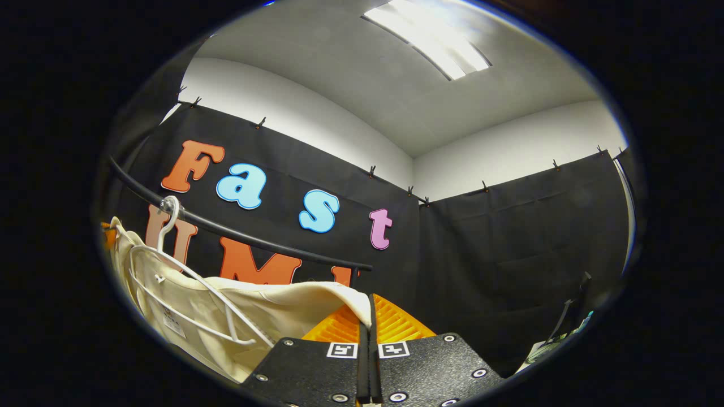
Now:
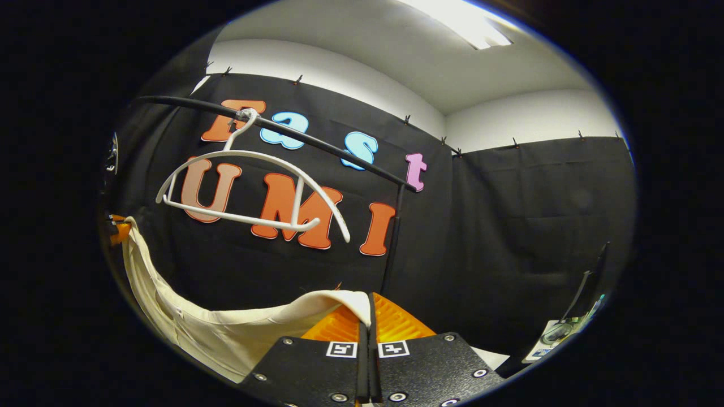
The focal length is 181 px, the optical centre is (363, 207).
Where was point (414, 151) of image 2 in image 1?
[379, 207]
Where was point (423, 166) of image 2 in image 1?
[388, 222]
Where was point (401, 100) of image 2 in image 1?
[368, 146]
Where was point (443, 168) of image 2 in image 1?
[410, 222]
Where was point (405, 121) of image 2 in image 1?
[370, 172]
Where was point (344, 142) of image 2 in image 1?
[303, 202]
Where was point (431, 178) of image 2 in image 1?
[397, 234]
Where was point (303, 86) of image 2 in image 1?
[265, 131]
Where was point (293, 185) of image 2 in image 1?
[249, 250]
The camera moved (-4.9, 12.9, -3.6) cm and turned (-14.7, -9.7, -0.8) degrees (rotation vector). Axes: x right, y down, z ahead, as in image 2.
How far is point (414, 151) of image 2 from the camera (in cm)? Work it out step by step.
Same point in image 1: (379, 207)
Lens distortion: too large to triangulate
Estimated depth: about 111.6 cm
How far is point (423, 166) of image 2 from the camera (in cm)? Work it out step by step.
Same point in image 1: (388, 222)
Lens distortion: too large to triangulate
Estimated depth: about 114.3 cm
